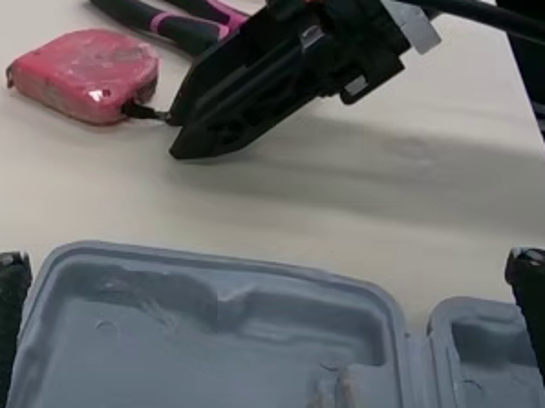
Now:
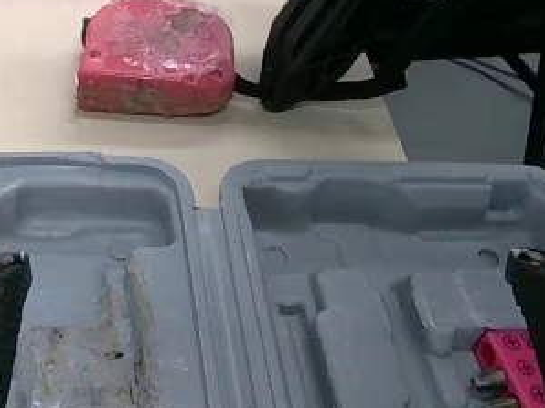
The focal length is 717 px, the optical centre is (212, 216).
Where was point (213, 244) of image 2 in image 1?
[420, 370]
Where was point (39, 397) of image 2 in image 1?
out of view
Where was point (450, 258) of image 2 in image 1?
out of view
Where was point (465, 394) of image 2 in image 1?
out of view
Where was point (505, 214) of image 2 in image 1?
out of view
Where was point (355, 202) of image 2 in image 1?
out of view
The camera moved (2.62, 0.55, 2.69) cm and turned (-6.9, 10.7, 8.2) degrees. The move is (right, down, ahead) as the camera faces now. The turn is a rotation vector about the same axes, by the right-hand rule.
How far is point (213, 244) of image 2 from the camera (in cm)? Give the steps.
Match in image 1: (420, 370)
Lens distortion: small
With the camera's turn undone = (420, 370) rotated by (6.9, -10.7, -8.2) degrees = (291, 257)
Shift in x = 291 - 213 = 78 px
Pixels from centre = 291 - 212 = 79 px
Depth = (focal length * move right - pixels from centre * move ahead) / shift = (717 * 2.62 - 79 * 2.69) / 78 = (1878.54 - 212.51) / 78 = 1666.03 / 78 = 21.4 cm
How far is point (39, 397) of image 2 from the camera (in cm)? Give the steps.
Match in image 1: out of view, so can't triangulate
Depth: about 17.6 cm
